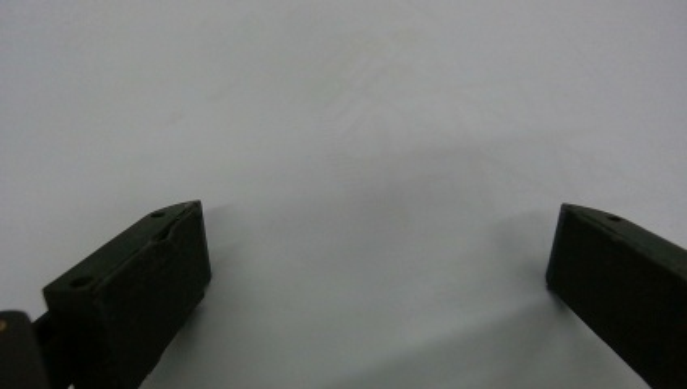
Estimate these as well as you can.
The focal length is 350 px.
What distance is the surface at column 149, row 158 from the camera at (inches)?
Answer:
5.0 in.
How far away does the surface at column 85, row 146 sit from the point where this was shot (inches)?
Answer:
5.1 in.
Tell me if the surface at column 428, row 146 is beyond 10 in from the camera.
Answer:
No.
